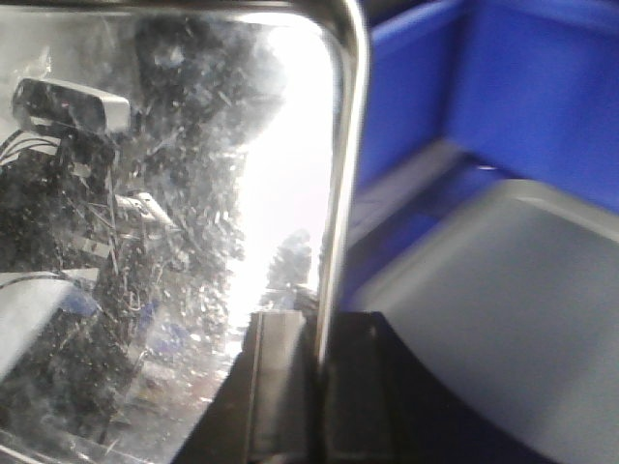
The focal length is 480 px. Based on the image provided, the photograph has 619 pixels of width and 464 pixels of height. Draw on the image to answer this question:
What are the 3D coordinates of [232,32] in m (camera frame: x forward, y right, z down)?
(0.124, -0.019, -0.048)

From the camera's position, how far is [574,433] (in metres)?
0.296

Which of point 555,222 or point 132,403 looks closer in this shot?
point 132,403

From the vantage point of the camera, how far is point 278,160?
0.397 ft

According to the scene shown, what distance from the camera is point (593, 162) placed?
0.395 metres

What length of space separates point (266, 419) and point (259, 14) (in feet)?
0.303

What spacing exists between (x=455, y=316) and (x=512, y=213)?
0.393 feet

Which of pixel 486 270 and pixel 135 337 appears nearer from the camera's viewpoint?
pixel 135 337

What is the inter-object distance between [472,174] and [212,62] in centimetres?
39.6

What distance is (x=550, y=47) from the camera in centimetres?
38.2

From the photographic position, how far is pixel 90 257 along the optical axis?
152 millimetres

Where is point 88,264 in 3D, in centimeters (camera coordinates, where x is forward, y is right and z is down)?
(15.2, -7.0, 1.5)

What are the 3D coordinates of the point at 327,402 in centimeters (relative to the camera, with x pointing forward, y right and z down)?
(8.0, 0.3, 3.1)

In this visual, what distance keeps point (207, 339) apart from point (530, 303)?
0.289 m

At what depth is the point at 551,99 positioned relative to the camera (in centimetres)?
40.1

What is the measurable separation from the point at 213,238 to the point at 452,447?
0.088 m

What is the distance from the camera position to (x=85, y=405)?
155 millimetres

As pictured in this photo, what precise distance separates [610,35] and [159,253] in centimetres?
34.8

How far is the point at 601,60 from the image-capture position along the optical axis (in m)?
0.353

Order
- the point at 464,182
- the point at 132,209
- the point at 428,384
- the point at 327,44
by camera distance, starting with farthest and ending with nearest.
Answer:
the point at 464,182 > the point at 132,209 > the point at 327,44 > the point at 428,384

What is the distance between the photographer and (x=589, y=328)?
1.104ft

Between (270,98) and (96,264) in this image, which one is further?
(96,264)

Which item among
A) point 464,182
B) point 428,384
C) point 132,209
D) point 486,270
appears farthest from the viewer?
point 464,182
